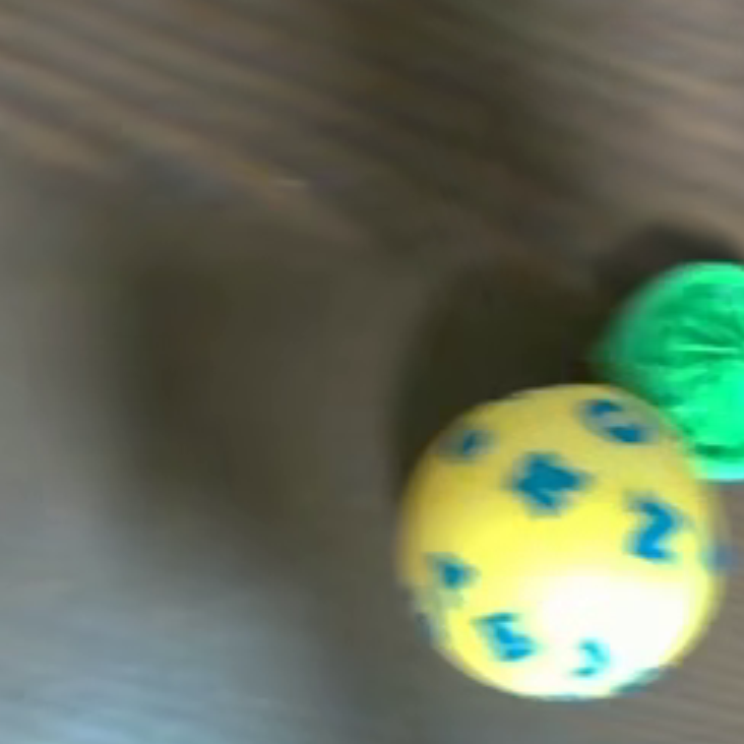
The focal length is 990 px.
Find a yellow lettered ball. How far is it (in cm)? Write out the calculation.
Pixel: (568, 556)
Edge pixels: (485, 407), (639, 684)
Span in pixels = sqrt((639 - 485)**2 + (684 - 407)**2) = 317 px
Physical span ~ 6.3 cm
Distance = focal length * physical span / span in pixels = 990 * 6.3 / 317 = 19.7 cm
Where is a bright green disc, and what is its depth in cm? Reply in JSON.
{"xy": [715, 343], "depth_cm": 22.8}
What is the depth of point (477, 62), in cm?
25.2
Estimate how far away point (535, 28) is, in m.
0.26
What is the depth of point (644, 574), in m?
0.18
